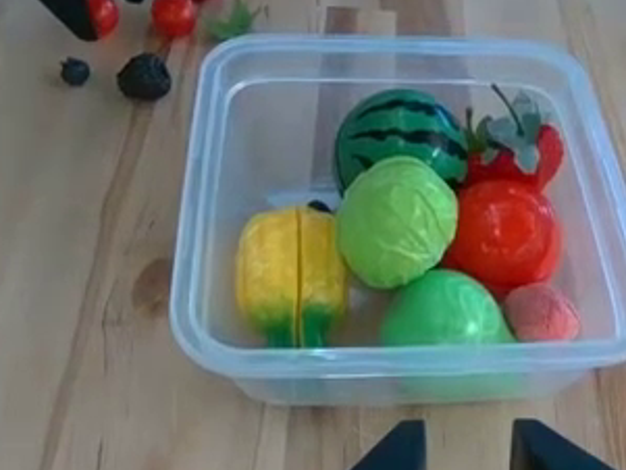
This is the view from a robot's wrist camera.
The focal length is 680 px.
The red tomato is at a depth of 286 millimetres.
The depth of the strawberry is 301 millimetres.
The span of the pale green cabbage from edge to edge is 49 millimetres.
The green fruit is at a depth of 253 millimetres.
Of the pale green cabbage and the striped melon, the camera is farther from the striped melon.
